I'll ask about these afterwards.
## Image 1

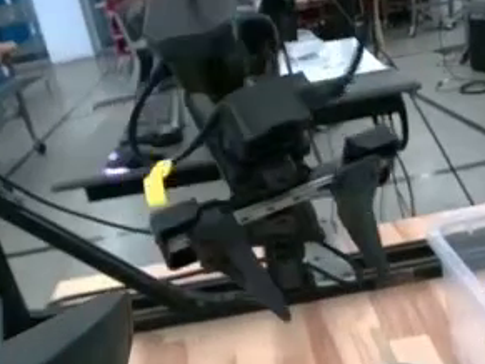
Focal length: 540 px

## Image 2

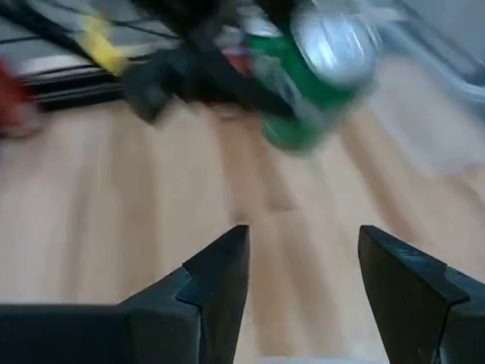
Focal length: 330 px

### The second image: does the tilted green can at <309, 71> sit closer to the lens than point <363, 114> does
Yes

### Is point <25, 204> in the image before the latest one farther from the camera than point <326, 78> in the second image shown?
Yes

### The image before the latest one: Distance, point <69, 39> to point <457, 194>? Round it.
14 ft

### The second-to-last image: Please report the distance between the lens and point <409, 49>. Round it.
19 ft

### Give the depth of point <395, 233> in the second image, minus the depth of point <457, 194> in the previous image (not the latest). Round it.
-8 ft

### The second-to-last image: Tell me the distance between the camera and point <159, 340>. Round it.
2 ft

